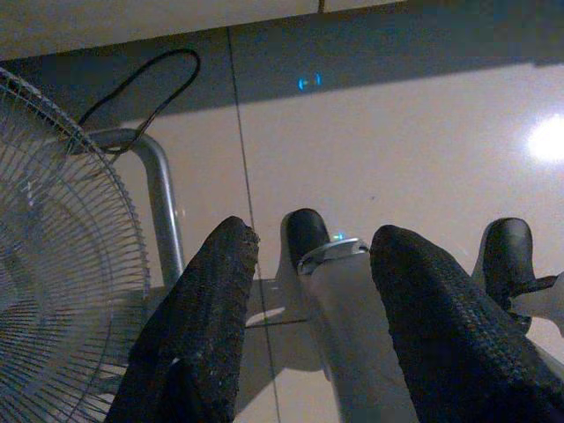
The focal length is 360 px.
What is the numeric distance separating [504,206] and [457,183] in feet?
0.292

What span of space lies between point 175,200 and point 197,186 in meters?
0.044

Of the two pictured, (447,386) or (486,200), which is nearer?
(447,386)

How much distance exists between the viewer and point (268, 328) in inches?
24.63

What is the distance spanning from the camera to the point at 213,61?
1.960 feet

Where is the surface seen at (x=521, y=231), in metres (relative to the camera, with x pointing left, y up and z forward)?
(-0.398, -0.031, 0.580)

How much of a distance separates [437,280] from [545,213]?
2.174 feet

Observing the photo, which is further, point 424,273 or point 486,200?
point 486,200

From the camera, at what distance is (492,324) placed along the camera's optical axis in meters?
0.063

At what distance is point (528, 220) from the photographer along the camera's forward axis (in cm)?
59.4

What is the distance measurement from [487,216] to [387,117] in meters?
0.241

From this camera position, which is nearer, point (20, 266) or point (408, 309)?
point (408, 309)

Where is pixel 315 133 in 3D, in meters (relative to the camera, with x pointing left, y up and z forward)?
(-0.056, 0.134, 0.604)

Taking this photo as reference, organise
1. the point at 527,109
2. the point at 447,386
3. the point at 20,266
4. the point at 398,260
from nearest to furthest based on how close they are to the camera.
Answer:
the point at 447,386 < the point at 398,260 < the point at 20,266 < the point at 527,109

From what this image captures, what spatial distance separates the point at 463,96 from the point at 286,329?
504 millimetres

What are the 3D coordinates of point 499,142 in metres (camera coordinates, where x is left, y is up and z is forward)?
(-0.369, 0.119, 0.593)

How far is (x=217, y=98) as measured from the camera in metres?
0.606

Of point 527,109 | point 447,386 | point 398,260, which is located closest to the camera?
point 447,386

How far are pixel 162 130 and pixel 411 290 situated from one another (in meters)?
0.593

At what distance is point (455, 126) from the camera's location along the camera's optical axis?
1.957ft

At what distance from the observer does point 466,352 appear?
0.200 ft

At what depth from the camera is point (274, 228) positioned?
61.8cm

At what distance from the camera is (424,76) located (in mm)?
598
